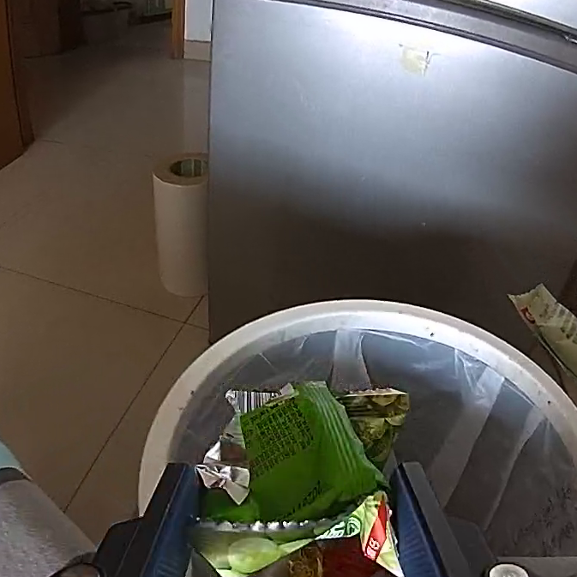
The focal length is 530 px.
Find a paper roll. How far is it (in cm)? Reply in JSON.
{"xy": [181, 178], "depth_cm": 85.0}
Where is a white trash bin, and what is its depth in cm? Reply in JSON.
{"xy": [509, 457], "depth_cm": 31.4}
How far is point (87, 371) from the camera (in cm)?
85.5
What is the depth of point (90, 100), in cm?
174.6
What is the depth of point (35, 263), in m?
1.04
